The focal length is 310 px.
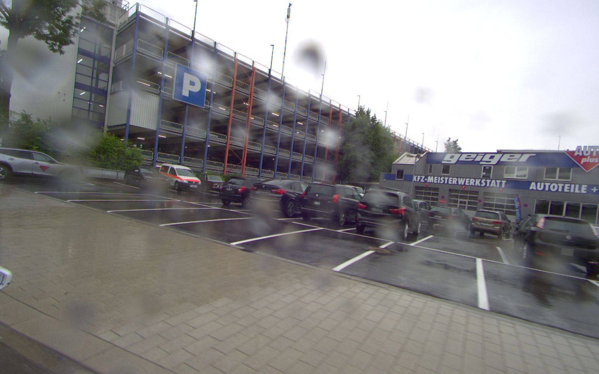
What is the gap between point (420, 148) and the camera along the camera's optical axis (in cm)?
7657

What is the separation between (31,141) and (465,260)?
2484 centimetres

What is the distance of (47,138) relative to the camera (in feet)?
65.6

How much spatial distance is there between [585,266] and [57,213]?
46.5ft

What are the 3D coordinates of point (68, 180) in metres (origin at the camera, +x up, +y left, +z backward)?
(0.76, 12.42, -16.44)

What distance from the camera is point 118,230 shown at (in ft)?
22.8

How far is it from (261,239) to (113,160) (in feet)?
68.3

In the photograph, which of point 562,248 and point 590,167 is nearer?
point 562,248

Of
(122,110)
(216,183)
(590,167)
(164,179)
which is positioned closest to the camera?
(164,179)

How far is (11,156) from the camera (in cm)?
1469

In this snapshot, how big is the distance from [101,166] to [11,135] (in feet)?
16.8

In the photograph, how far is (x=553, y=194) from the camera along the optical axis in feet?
107

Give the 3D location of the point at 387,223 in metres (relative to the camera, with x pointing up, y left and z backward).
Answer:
(-0.90, -2.89, -10.27)

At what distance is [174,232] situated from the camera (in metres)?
7.40

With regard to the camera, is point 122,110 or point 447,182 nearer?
point 122,110

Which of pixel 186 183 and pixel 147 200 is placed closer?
pixel 147 200

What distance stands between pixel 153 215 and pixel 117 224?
1.83 metres

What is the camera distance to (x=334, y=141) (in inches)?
2355

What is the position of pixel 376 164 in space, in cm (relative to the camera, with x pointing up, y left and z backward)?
(483, -1233, -5000)

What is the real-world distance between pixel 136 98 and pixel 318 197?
23.0m

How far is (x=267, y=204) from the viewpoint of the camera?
42.3 ft

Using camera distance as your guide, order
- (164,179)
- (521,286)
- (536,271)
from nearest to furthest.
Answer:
(521,286) < (536,271) < (164,179)

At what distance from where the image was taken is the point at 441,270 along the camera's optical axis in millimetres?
6546
